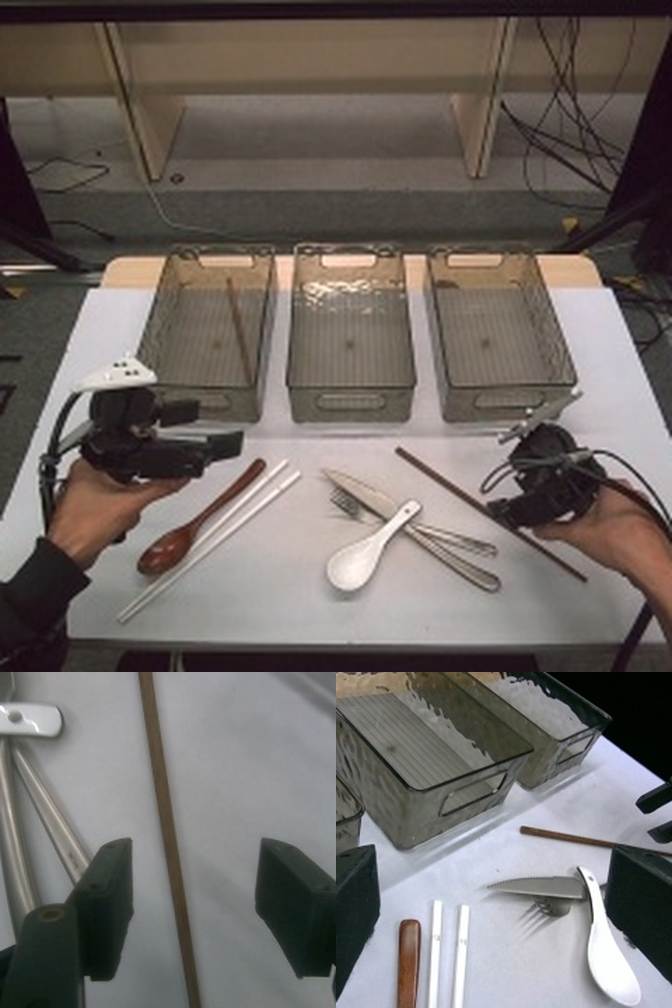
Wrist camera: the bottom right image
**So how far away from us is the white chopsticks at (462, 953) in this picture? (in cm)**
roughly 23.0 centimetres

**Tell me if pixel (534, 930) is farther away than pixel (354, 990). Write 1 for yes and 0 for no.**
1

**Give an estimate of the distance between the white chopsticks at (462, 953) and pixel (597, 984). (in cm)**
roughly 11.8 centimetres

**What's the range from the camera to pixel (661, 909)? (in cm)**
roughly 8.0 centimetres

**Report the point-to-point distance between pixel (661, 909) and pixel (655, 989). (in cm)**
roughly 25.2 centimetres

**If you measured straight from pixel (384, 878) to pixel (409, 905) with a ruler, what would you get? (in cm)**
roughly 3.2 centimetres

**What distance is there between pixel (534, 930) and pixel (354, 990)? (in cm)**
roughly 15.0 centimetres

